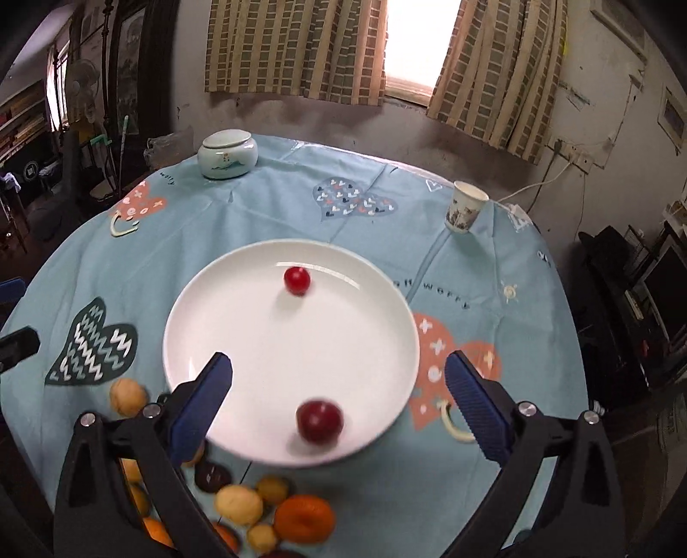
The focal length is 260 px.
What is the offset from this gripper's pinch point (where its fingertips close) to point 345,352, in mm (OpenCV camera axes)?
(4, 37, 137)

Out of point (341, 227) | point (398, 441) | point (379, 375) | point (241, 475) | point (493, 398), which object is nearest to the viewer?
point (493, 398)

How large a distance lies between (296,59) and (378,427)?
1.156 meters

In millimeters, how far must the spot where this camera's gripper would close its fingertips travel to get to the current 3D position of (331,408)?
89

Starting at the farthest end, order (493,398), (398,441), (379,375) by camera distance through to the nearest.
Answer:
1. (379,375)
2. (398,441)
3. (493,398)

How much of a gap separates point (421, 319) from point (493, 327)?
0.356ft

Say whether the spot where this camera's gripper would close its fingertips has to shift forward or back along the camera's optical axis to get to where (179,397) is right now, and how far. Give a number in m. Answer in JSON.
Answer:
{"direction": "back", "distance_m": 0.060}

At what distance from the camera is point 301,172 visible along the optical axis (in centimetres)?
54.0

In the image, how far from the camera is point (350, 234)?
16.21 inches

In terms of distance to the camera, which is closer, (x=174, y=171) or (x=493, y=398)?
(x=493, y=398)

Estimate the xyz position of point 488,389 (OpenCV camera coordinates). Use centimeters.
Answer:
(5.1, 3.7, 7.4)

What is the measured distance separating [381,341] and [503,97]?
898mm

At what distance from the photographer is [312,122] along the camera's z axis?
104.3 cm

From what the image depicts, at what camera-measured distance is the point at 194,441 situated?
2.59 inches

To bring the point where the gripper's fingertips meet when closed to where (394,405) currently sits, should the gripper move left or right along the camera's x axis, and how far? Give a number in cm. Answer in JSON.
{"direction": "right", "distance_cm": 4.6}

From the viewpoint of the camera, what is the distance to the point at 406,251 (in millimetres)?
400

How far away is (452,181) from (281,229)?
0.924m

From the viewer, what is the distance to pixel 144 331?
0.245m

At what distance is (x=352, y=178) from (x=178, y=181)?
1.266 ft

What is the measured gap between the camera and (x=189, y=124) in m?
1.186

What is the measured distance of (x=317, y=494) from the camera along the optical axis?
171mm

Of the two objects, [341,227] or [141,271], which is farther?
[341,227]

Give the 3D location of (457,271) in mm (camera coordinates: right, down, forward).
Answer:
(183, -14, 382)

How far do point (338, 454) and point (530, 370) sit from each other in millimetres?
264

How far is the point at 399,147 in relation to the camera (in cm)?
100.9

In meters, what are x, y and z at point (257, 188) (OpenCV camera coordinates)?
(-0.160, -0.179, 0.475)

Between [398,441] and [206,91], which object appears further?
[206,91]
